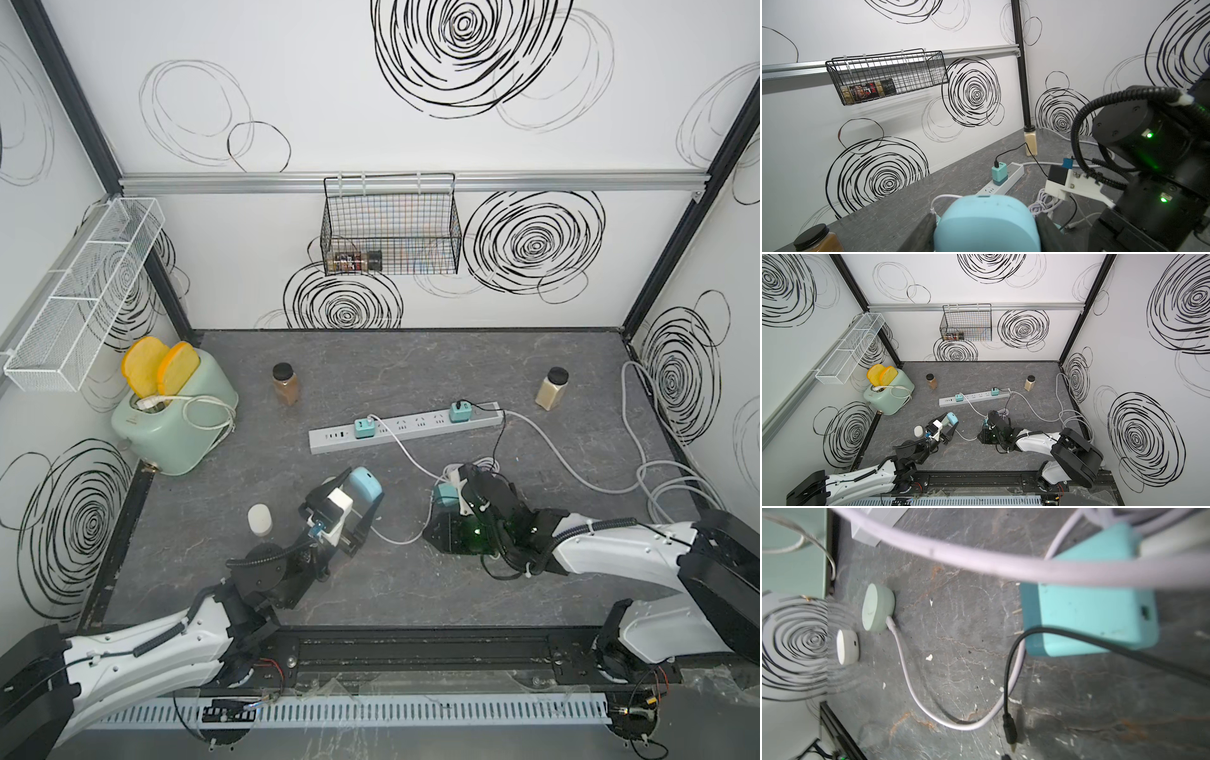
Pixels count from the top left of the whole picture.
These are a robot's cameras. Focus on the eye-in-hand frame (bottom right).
Q1. How far is the fingertip position from the black plug at (1009, 730)? Roughly is fine. Say it as you would aloud.
A1. Thirty-one millimetres

